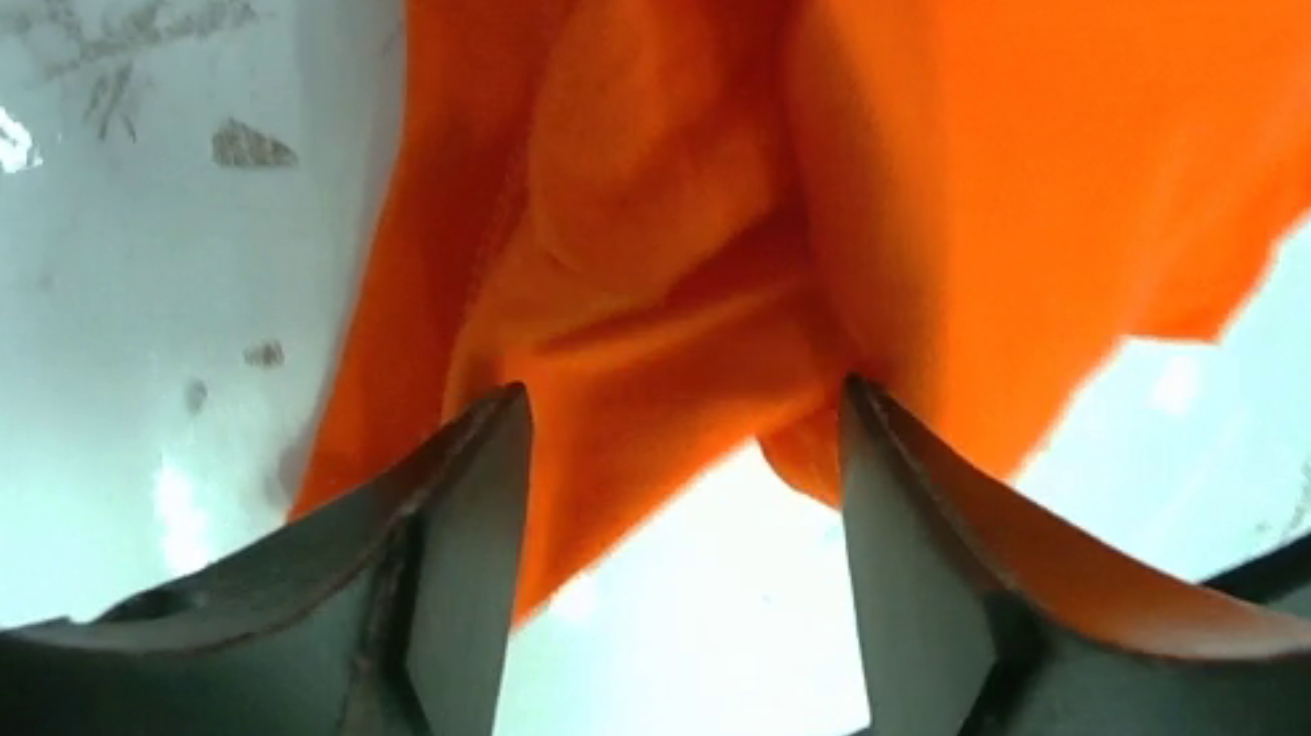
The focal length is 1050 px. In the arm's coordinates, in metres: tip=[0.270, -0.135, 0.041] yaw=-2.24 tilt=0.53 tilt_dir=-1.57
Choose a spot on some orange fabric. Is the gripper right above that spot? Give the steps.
Orange fabric: at (908, 6)
Where the gripper would land: (653, 369)
Offset right in the image ~ 0.025 m
Offset up in the image ~ 0.058 m
Image right, in the arm's axes = (cos(yaw), sin(yaw)) = (cos(-2.24), sin(-2.24)) = (-0.620, -0.784)
Image up, in the arm's axes = (-sin(yaw), cos(yaw)) = (0.784, -0.620)
Move = offset right * image right + offset up * image up = 0.025 * (-0.620, -0.784) + 0.058 * (0.784, -0.620) = (0.030, -0.056) m
Goal = tip + move = (0.270, -0.135) + (0.030, -0.056) = (0.300, -0.191) m
Length of the move = sqrt(0.030**2 + (-0.056)**2) = 0.064 m
Lined up (within 0.02 m)? 0.064 >= 0.02, so no
